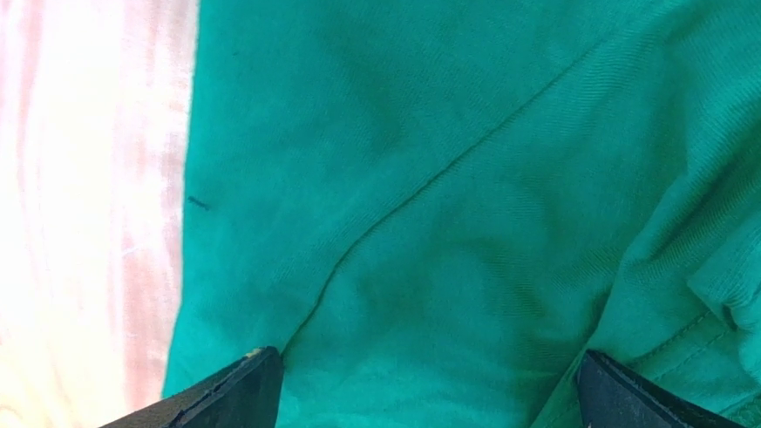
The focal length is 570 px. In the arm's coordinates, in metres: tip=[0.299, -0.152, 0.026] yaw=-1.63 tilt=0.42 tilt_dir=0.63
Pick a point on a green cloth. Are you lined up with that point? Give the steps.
Green cloth: at (527, 169)
Going straight down, the gripper lands at: (438, 350)
Offset right in the picture ≈ 0.019 m
Offset up in the picture ≈ 0.051 m
Picture right, in the arm's axes = (cos(yaw), sin(yaw)) = (cos(-1.63), sin(-1.63)) = (-0.059, -0.998)
Picture up, in the arm's axes = (-sin(yaw), cos(yaw)) = (0.998, -0.059)
Move = offset right × picture right + offset up × picture up = 0.019 × (-0.059, -0.998) + 0.051 × (0.998, -0.059) = (0.050, -0.022) m
New position = tip + move = (0.299, -0.152) + (0.050, -0.022) = (0.349, -0.174) m
Length of the move = √(0.050² + (-0.022)²) = 0.055 m
Lined up (within 0.02 m)? 0.055 ≥ 0.02, so no
